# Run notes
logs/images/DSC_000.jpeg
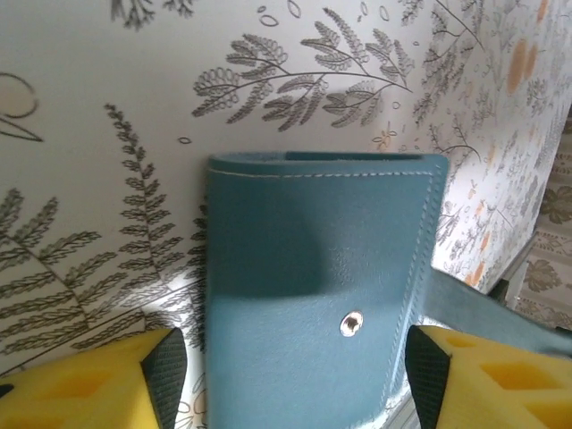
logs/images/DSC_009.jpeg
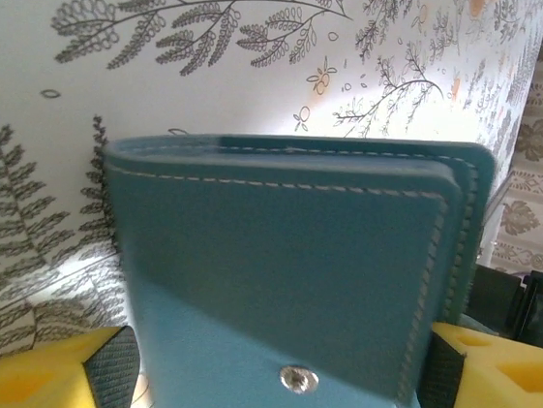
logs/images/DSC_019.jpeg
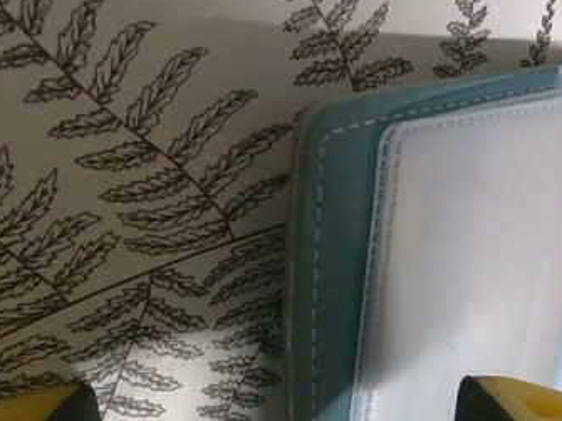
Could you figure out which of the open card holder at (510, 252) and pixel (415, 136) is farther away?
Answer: the open card holder at (510, 252)
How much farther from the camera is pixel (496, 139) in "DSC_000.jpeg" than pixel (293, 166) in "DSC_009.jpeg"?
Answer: 20.7 cm
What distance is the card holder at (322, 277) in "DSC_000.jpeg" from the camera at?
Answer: 9.8 cm
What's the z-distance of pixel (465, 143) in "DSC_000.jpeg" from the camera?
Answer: 22.7 cm
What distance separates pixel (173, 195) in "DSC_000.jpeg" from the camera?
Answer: 8.5 cm
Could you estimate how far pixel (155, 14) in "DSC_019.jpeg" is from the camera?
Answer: 7.9 cm
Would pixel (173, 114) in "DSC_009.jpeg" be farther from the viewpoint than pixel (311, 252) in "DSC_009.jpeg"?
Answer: yes
